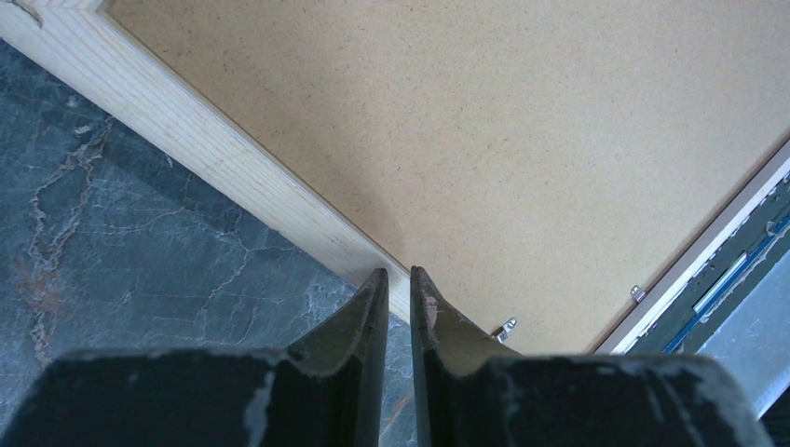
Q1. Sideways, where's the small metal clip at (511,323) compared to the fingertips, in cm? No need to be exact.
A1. right 6 cm

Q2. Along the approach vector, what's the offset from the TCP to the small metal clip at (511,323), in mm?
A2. 17 mm

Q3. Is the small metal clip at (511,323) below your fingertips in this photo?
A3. yes

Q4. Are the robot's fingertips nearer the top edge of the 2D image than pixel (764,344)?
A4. yes

